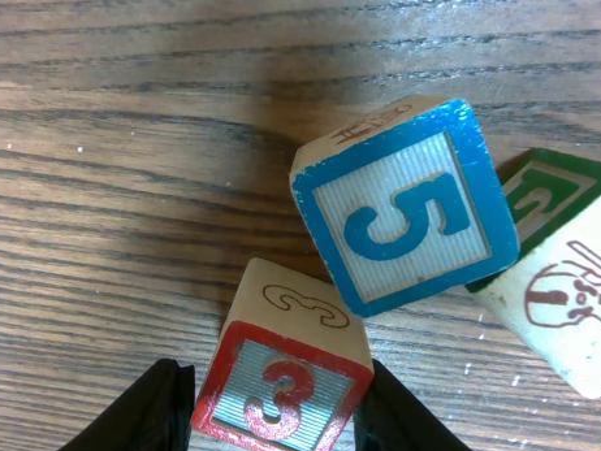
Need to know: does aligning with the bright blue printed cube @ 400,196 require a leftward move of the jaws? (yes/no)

no

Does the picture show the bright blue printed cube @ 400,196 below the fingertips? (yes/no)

no

